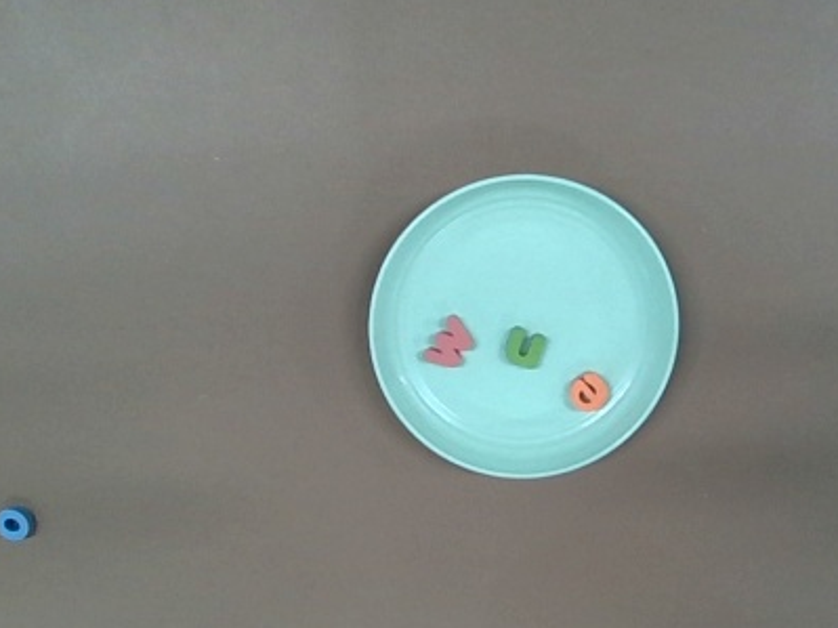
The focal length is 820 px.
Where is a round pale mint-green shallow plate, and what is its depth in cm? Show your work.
Location: (540, 255)
Endpoints: (370, 326), (677, 326)
Span in pixels = 677 - 370 = 307 px
Actual span ~ 19.7 cm
Distance = focal length * actual span / span in pixels = 820 * 19.7 / 307 = 52.6 cm
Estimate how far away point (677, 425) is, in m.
0.561
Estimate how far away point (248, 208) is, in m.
0.531
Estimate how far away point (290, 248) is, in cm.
53.7
